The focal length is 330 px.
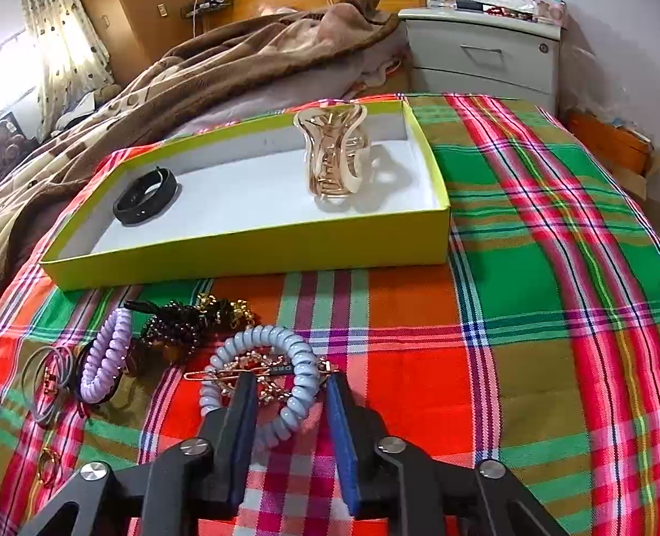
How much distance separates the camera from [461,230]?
0.579 feet

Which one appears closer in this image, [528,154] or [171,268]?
[171,268]

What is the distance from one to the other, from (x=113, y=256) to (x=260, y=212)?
0.098 m

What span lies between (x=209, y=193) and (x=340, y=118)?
0.385 feet

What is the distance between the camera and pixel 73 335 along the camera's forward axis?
0.168 metres

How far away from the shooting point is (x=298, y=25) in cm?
86.7

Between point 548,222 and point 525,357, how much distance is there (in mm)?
94

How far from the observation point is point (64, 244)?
210 mm

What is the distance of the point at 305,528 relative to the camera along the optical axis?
8.9 cm

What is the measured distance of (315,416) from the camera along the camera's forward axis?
11.9 centimetres

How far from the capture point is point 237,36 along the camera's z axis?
110.5 cm

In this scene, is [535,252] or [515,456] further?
[535,252]

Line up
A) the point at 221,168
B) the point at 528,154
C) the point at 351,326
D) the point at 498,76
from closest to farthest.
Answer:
the point at 351,326 → the point at 528,154 → the point at 221,168 → the point at 498,76

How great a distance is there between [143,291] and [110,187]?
6.28 inches

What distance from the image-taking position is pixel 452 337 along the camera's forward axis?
13.3cm

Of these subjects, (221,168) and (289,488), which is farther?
(221,168)

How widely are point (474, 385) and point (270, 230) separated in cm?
10.9

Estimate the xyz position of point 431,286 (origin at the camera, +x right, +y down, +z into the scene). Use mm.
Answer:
(48, 8, 153)

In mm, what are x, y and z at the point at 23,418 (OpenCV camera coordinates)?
(-192, 91, 126)

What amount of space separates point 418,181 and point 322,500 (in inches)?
7.38

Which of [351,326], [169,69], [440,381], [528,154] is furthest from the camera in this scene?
[169,69]

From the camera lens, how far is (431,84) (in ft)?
2.482

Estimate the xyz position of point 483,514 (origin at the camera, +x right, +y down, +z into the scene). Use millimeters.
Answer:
(36, 51, 52)
